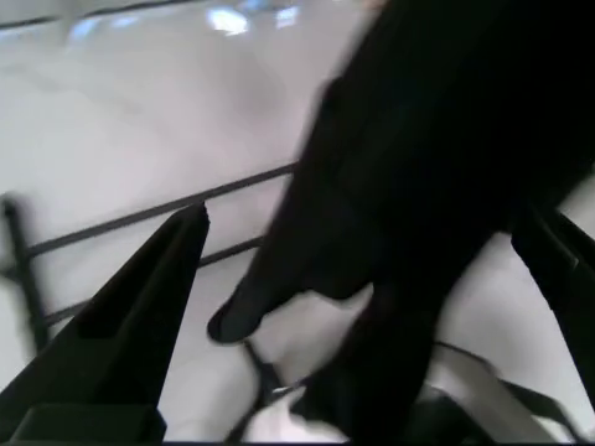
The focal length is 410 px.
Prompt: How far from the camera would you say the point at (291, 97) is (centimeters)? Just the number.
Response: 102.8

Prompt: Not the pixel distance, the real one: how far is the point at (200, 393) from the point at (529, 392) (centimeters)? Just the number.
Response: 53.8

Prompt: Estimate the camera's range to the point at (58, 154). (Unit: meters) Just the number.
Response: 0.879

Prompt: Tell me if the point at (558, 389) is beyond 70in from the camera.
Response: No.

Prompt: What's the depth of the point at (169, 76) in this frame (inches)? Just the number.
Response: 39.3

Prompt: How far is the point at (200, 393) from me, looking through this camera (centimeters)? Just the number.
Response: 72.0

